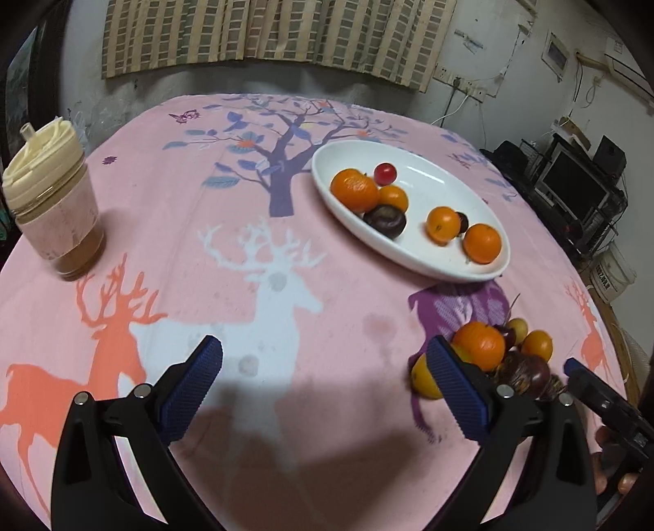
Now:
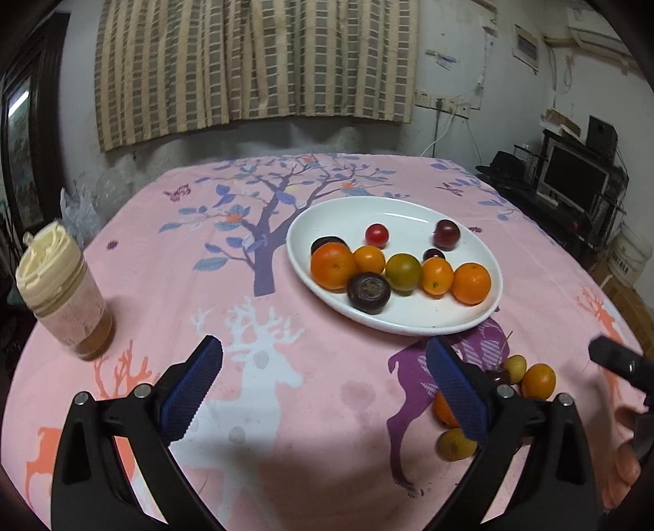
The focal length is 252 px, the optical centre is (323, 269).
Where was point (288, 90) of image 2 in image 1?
[309, 37]
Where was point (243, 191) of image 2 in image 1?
[256, 121]
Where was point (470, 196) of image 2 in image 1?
[477, 171]
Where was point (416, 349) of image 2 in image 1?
[433, 292]
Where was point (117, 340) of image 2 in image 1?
[107, 255]
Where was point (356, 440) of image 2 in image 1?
[378, 376]
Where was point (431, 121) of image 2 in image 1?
[445, 97]
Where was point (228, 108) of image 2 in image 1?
[244, 45]
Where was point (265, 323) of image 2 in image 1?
[282, 244]
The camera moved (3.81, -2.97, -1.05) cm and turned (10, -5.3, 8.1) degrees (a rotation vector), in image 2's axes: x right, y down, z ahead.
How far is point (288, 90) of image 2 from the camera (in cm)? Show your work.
In image 1: (309, 37)
Lens distortion: too large to triangulate
Depth by eye ≈ 77.0 cm
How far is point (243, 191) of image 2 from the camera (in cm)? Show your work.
In image 1: (256, 121)
Lens distortion: too large to triangulate
Depth by eye ≈ 44.1 cm
